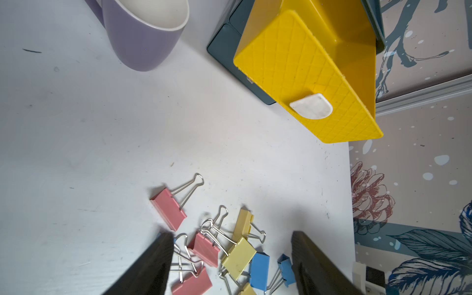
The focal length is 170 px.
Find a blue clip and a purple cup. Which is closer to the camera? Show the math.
Blue clip: at (259, 264), depth ≈ 29.7 cm
Purple cup: at (145, 25), depth ≈ 15.9 cm
Depths: 15.9 < 29.7
Closer to the camera: purple cup
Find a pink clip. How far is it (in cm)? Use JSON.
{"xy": [169, 209], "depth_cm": 22.8}
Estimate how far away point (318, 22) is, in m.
0.25
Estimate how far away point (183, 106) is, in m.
0.28
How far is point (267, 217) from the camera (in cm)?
35.0
